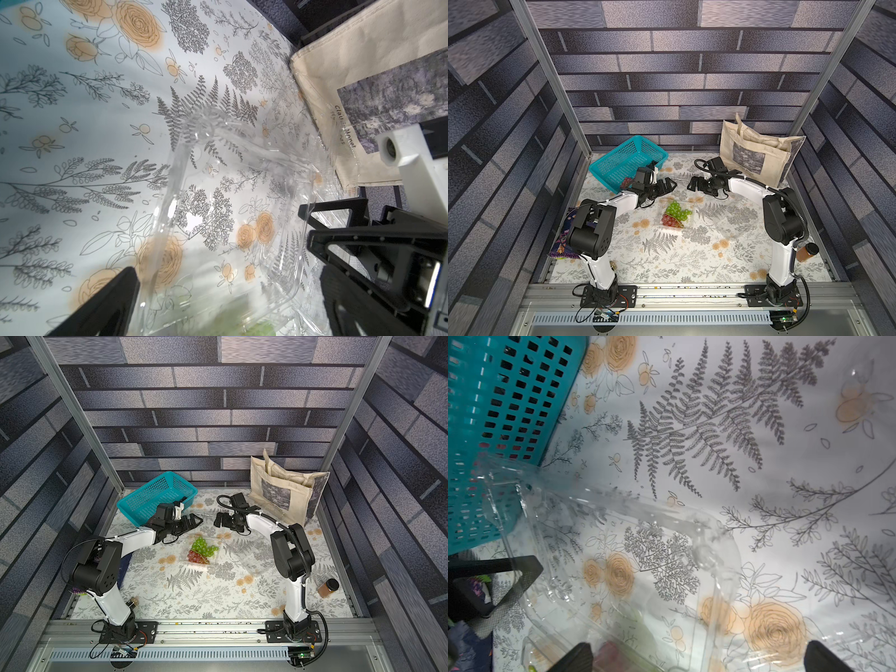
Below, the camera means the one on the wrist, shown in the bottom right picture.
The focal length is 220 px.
How far would my fingertips travel in a straight line to get to the teal basket at <448, 434>?
Answer: 26cm.
